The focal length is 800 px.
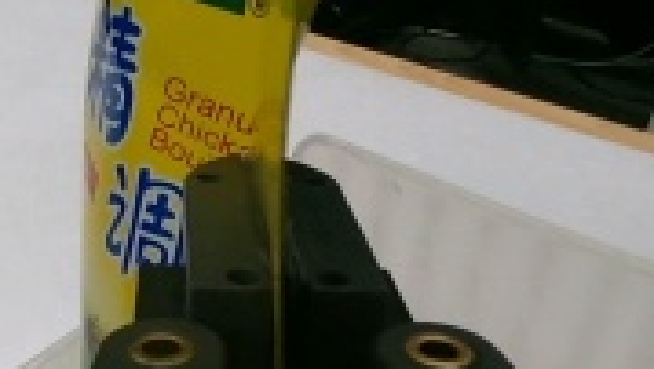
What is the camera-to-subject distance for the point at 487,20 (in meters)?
1.85

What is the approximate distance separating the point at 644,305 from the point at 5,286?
221 mm

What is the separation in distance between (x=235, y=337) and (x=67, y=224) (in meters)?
0.27

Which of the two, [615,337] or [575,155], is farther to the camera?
[575,155]

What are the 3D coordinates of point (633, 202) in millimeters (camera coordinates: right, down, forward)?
(129, 8, 369)

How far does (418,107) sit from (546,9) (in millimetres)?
1389

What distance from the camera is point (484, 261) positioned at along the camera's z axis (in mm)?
206

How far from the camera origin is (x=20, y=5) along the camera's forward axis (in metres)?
0.53

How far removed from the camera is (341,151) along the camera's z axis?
0.22 meters

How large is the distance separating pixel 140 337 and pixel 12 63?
428 mm

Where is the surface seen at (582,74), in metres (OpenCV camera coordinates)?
(0.569, -0.250, 1.945)

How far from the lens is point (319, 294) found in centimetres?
7.9

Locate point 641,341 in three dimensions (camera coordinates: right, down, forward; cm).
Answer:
(6.9, 3.6, 19.3)

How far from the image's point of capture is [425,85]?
45.3 centimetres

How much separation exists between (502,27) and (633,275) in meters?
1.68

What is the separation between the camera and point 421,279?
216 millimetres

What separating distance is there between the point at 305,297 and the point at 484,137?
341 mm

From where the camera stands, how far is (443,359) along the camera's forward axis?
7.6 centimetres

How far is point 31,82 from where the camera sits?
1.438 ft
